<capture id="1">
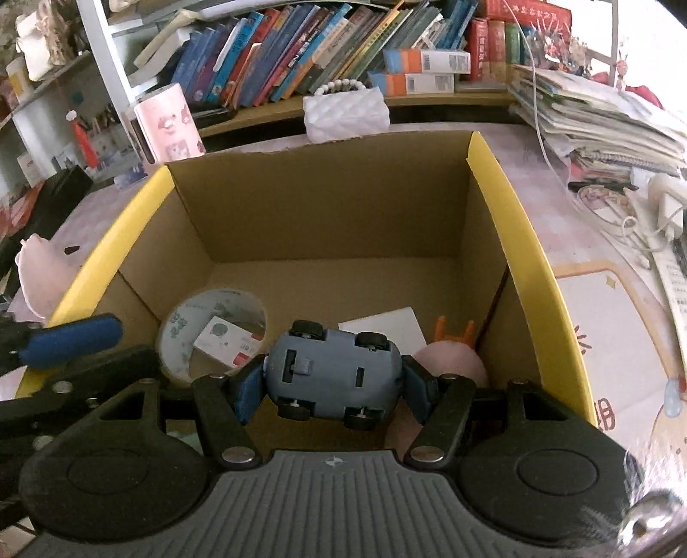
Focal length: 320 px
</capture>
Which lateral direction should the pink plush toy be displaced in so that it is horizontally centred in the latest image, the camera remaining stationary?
left
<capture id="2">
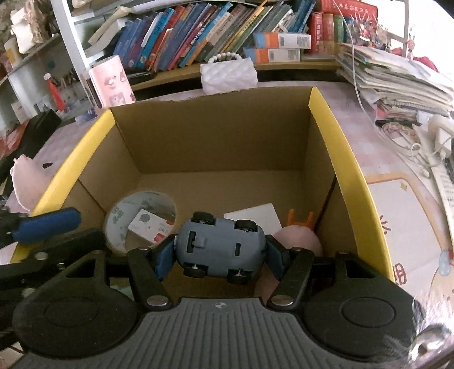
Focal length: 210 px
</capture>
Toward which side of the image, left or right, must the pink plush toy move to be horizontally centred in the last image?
left
